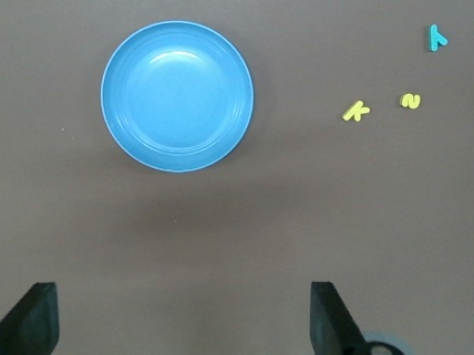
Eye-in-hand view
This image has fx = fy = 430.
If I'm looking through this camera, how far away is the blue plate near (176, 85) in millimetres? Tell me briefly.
Its depth is about 570 mm.
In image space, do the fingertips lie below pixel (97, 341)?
No.
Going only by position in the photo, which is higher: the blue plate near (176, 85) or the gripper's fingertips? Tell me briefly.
In the photo, the blue plate near (176, 85) appears higher than the gripper's fingertips.
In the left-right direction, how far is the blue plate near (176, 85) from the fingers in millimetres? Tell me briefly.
My estimate is 38 mm to the left.
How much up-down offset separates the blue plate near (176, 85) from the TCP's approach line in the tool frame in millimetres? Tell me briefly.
Approximately 85 mm up.
